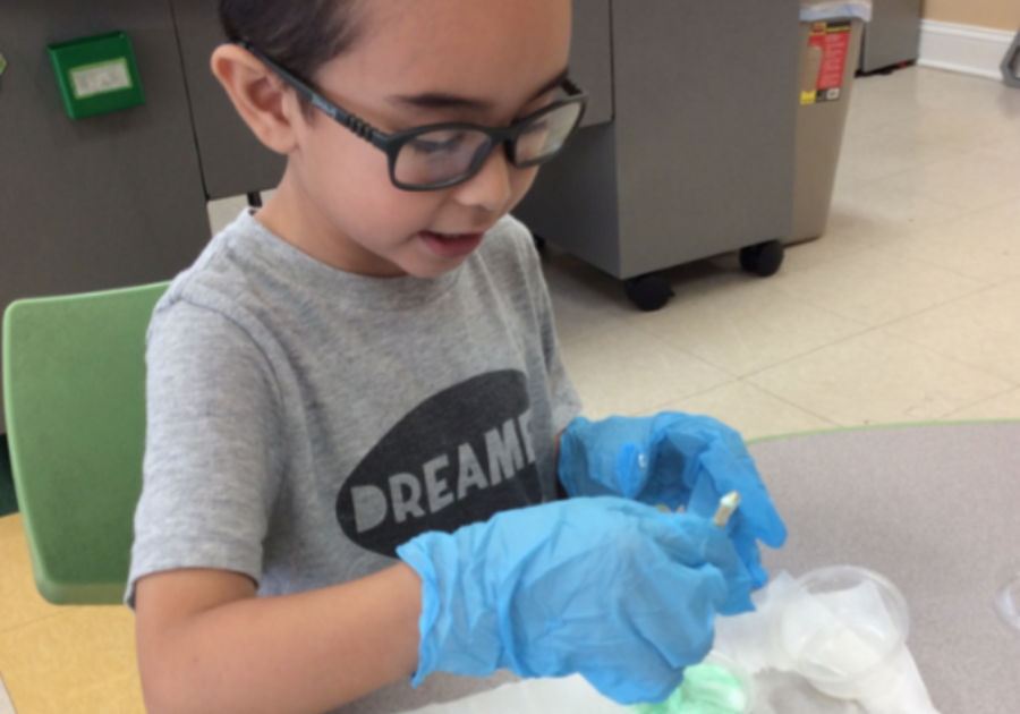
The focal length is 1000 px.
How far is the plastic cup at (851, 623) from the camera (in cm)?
63.7
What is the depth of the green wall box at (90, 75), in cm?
152.1
